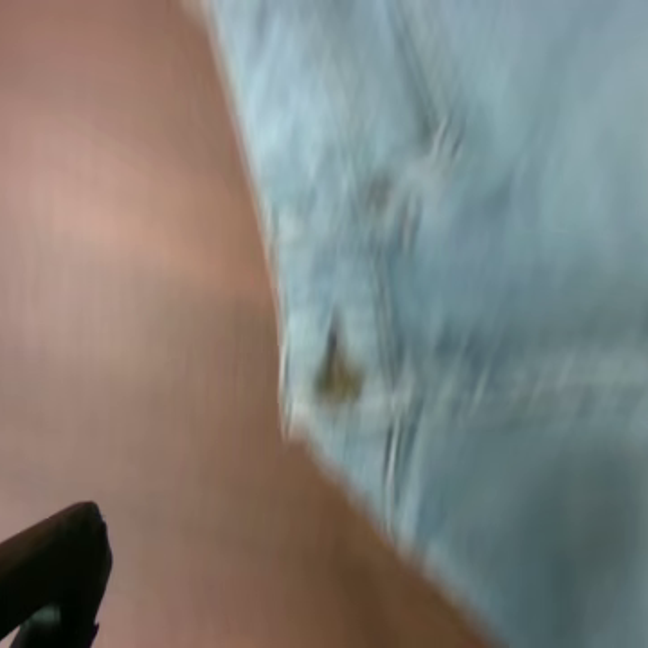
**Question:** The denim at pixel [616, 200]: lateral and vertical shift needed to align the TCP?
**Answer:** 103 mm to the right; 6 mm up

**Question:** Along the approach axis only, how far from the fingertips to the denim at pixel [616, 200]?
**Answer:** approx. 195 mm

